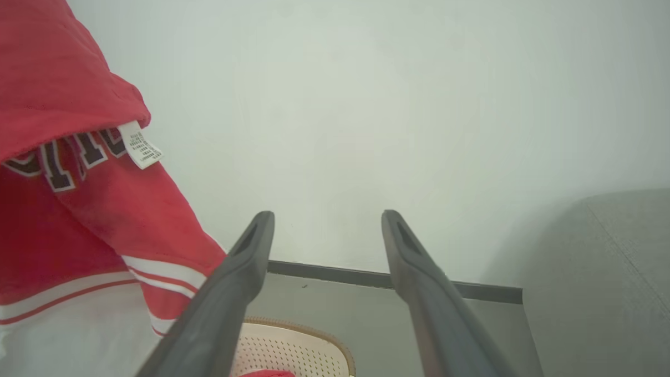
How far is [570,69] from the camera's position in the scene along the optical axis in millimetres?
362

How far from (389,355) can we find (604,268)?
408mm

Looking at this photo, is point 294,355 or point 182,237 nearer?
point 182,237

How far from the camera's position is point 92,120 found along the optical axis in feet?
0.48

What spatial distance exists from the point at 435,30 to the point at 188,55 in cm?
48.0

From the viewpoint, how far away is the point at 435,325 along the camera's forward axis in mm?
62

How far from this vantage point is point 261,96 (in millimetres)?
556

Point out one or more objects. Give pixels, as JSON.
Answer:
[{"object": "hanging clothing", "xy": [50, 157]}]

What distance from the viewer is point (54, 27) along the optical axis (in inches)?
5.58

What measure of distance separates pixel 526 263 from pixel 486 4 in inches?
18.01

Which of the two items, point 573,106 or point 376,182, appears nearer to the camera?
point 573,106

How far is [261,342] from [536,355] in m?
0.53

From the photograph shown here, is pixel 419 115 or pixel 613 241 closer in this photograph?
pixel 613 241

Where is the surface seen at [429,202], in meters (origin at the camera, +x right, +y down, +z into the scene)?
(0.186, 0.027, 0.529)

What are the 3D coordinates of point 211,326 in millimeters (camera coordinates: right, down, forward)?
(-30, 33, 63)

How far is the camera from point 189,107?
0.63 metres

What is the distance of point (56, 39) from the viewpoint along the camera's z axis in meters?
0.14

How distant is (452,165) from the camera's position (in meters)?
0.48
